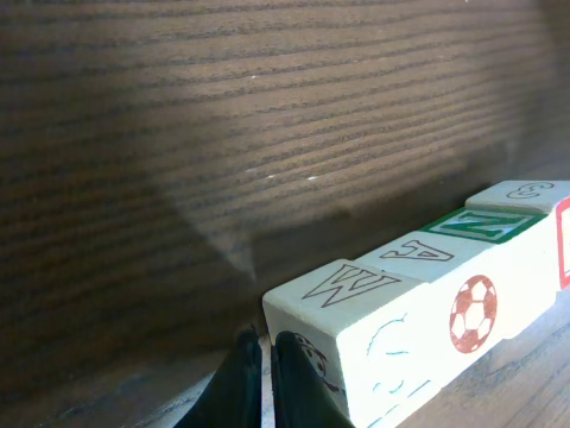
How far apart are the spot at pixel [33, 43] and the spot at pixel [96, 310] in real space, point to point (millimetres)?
Somewhere around 56 mm.
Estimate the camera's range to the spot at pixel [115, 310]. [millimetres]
About 84 mm from the camera.
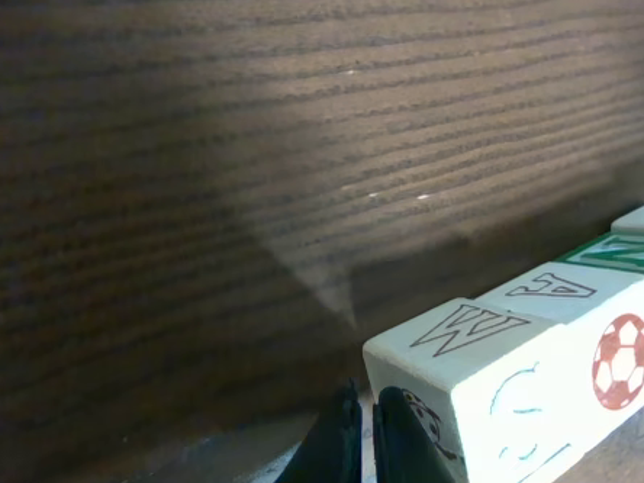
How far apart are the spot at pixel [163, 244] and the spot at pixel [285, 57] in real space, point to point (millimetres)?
Somewhere around 43 mm.
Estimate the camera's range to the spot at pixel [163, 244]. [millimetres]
About 85 mm from the camera.
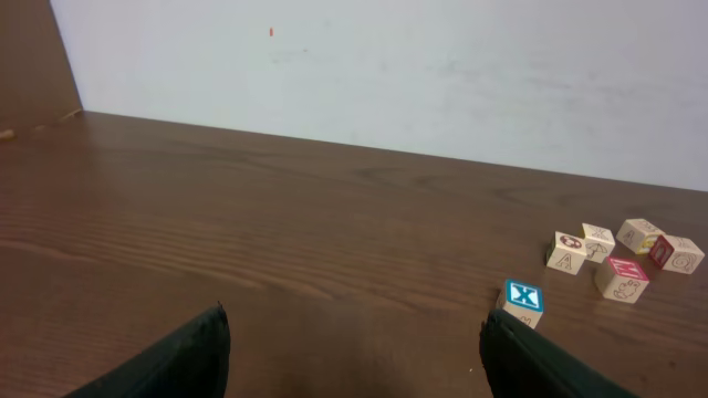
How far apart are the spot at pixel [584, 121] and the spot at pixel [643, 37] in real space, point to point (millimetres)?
Somewhere around 126 mm.
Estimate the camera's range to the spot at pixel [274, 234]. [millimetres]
About 388 mm from the camera.
